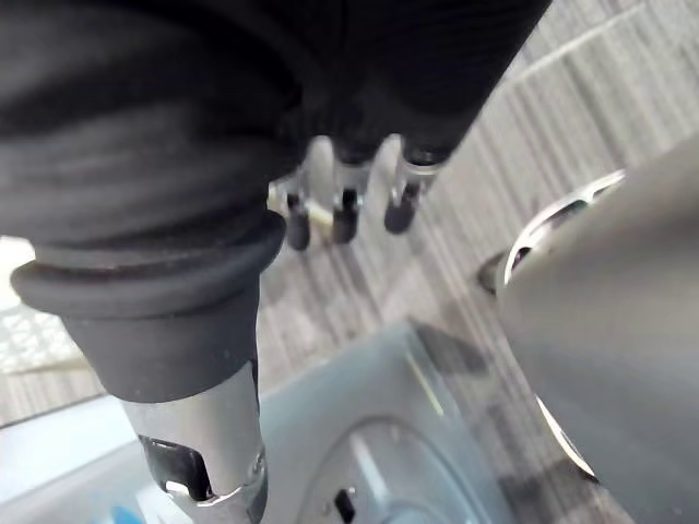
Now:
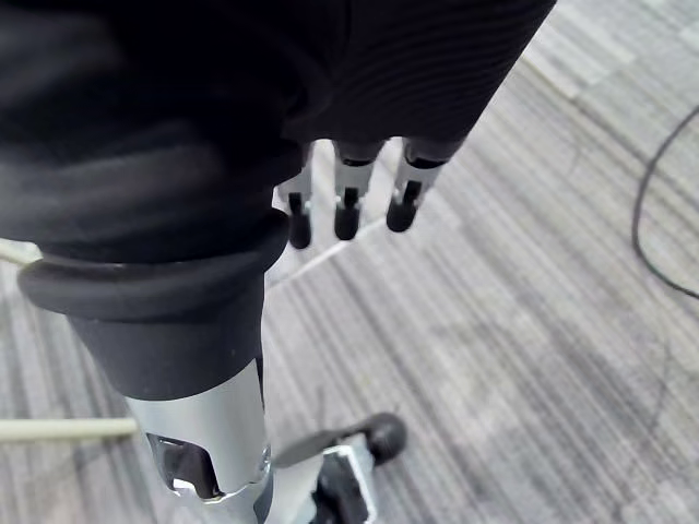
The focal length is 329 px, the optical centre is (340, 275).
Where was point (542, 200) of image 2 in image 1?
out of view
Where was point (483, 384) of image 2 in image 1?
out of view
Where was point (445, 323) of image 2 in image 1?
[690, 133]
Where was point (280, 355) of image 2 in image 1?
[492, 162]
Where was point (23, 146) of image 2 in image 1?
on the gripper
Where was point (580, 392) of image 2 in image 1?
out of view
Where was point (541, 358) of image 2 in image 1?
out of view
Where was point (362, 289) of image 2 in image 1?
[596, 93]
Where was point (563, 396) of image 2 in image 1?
out of view
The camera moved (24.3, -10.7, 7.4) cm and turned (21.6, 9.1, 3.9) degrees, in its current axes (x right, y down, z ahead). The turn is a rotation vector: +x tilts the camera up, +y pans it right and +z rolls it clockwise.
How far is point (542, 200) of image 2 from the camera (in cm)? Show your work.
In image 1: out of view, so can't triangulate
Estimated depth ≈ 51.2 cm
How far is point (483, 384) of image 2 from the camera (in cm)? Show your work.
In image 1: out of view, so can't triangulate
Estimated depth ≈ 45.1 cm
